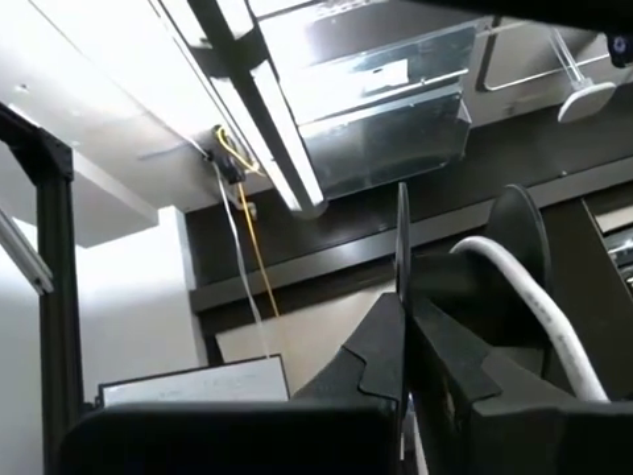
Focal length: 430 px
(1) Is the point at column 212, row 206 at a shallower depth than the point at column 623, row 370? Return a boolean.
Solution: false
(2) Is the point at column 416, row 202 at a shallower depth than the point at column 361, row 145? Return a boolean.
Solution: false
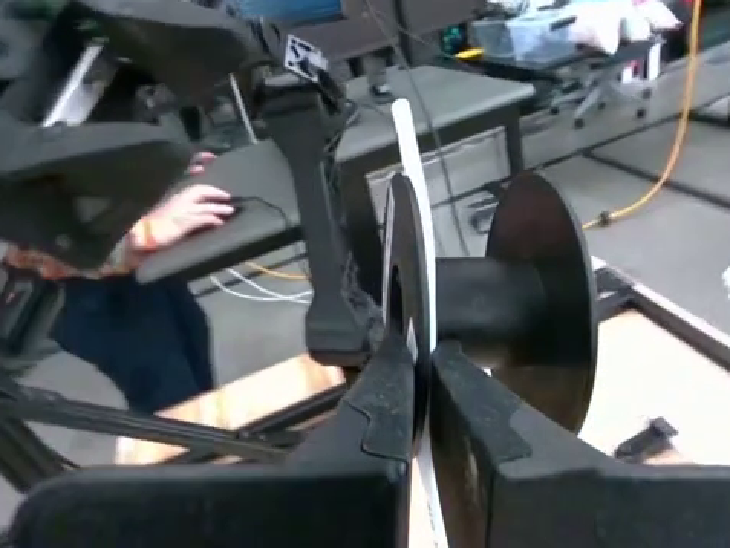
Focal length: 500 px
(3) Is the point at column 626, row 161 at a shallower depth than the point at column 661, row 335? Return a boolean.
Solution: false
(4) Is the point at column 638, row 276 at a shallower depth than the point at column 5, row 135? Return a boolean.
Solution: false
